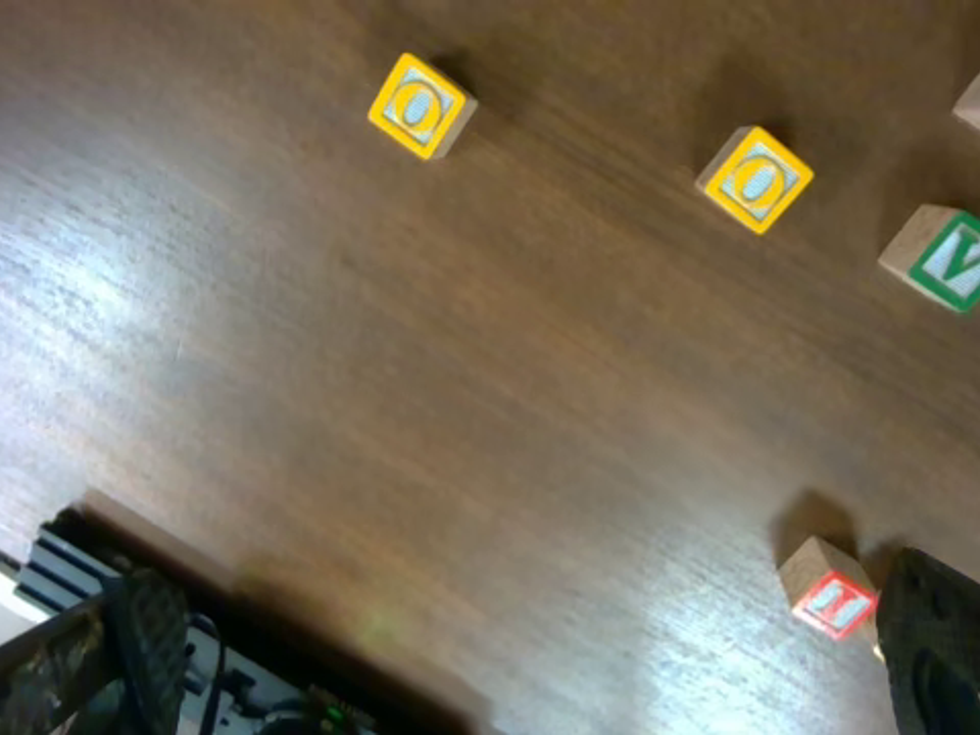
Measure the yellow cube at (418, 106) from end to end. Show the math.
Physical size: about 3.4 cm
Endpoints: (385, 84), (458, 133)
Size in the image = sqrt((458 - 385)^2 + (133 - 84)^2) = 88 px
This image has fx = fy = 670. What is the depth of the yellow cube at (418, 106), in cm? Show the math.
Depth = focal length * physical size / size in the image = 670 * 3.4 / 88 = 25.9 cm
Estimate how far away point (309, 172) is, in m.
0.310
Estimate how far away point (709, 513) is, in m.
0.339
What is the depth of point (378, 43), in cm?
28.8
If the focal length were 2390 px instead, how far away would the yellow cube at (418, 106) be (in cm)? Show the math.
Depth = focal length * physical size / size in the image = 2390 * 3.4 / 88 = 92.3 cm
